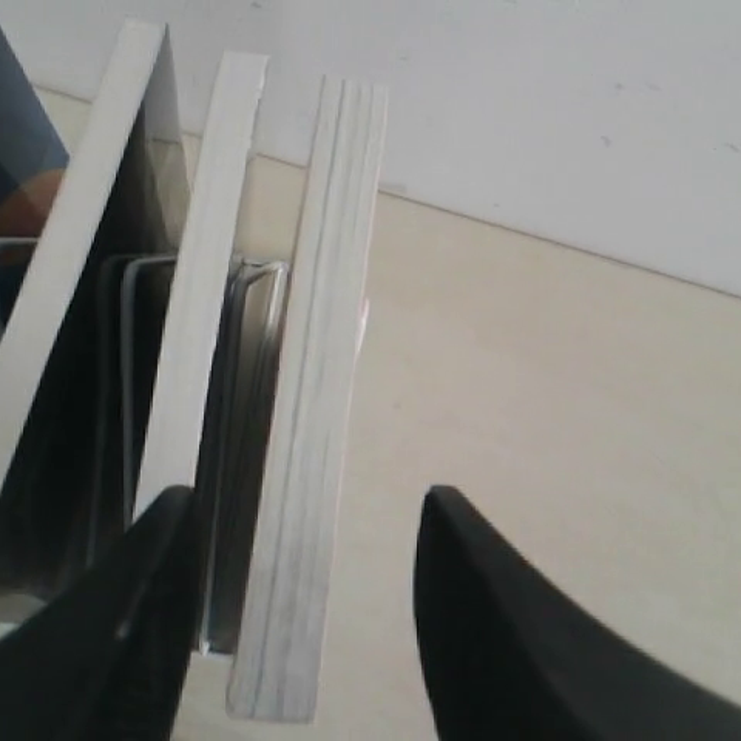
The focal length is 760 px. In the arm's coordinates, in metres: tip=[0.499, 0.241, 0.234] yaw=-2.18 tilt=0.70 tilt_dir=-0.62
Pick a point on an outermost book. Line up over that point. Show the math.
Outermost book: at (321, 386)
Where the gripper would land: (310, 551)
Gap right in the image ≈ 0.002 m
Gap up in the image ≈ 0.033 m
Image right, in the arm's axes = (cos(yaw), sin(yaw)) = (cos(-2.18), sin(-2.18)) = (-0.572, -0.820)
Image up, in the arm's axes = (-sin(yaw), cos(yaw)) = (0.820, -0.572)
Move = gap right × image right + gap up × image up = 0.002 × (-0.572, -0.820) + 0.033 × (0.820, -0.572) = (0.026, -0.021) m
New position = tip + move = (0.499, 0.241) + (0.026, -0.021) = (0.525, 0.220) m
Length of the move = √(0.026² + (-0.021)²) = 0.033 m
Lined up already (within 0.02 m)? 0.033 ≥ 0.02, so no
